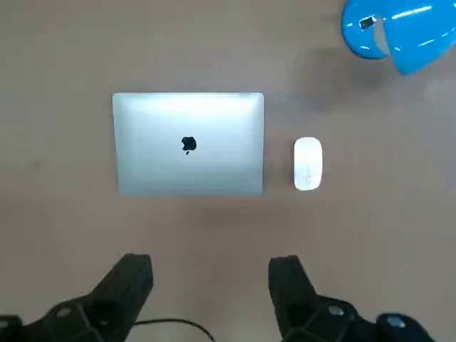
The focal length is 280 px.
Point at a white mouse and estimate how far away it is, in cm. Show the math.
Position in the image: (308, 147)
Endpoints: (308, 137), (308, 190)
Apparent size = 190 - 137 = 53 px
Physical size: about 11.1 cm
Distance from the camera = focal length * physical size / apparent size = 280 * 11.1 / 53 = 58.6 cm
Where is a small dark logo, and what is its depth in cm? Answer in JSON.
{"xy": [189, 142], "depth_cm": 56.9}
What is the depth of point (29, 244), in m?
0.614
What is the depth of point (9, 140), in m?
0.572
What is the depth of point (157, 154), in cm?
57.3
